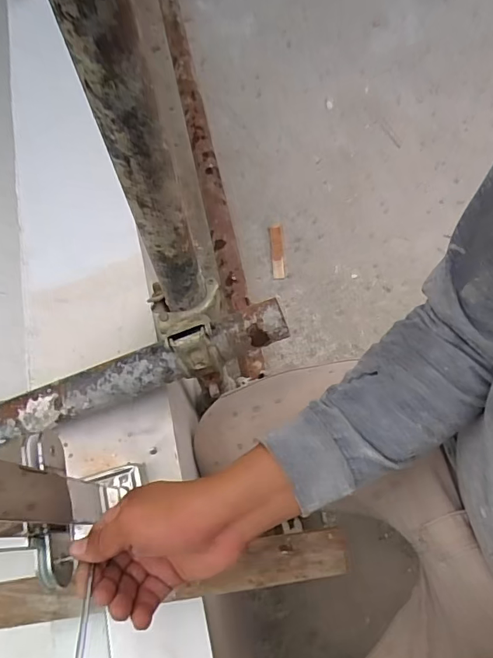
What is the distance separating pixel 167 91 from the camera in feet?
3.637

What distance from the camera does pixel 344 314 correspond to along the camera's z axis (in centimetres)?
91.2

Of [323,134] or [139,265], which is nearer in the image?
[139,265]

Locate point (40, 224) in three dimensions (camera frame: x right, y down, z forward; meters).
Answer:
(-0.270, -0.136, 0.651)

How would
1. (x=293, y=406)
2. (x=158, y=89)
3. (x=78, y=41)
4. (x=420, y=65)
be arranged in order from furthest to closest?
(x=420, y=65)
(x=158, y=89)
(x=293, y=406)
(x=78, y=41)

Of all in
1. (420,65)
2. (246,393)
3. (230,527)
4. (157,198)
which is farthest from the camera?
(420,65)

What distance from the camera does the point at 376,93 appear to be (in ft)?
3.820

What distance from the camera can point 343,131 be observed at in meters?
1.115

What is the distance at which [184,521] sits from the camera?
323 mm

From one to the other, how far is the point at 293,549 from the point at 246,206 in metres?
0.763

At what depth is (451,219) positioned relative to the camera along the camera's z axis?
38.80 inches

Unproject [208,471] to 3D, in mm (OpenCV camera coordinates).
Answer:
(-49, 193, 613)

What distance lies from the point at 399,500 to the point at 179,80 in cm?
100.4

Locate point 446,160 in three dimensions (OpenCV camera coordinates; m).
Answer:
(0.471, -0.393, 1.052)

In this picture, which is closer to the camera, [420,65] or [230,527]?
[230,527]

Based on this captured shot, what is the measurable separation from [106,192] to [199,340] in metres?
0.248

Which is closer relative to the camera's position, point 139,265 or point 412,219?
point 139,265

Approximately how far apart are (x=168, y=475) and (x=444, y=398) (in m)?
0.325

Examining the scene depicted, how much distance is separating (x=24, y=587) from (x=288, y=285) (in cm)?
67.5

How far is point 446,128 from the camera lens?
109.3cm

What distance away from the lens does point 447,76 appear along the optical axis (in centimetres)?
119.8

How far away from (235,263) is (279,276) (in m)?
0.117

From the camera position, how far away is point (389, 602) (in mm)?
694
